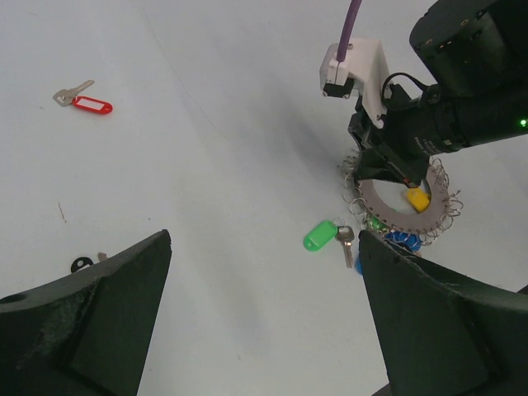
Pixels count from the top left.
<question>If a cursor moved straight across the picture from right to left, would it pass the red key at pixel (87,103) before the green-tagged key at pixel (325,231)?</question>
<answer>no</answer>
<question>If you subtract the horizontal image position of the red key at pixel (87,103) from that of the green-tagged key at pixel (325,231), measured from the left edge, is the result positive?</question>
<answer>yes</answer>
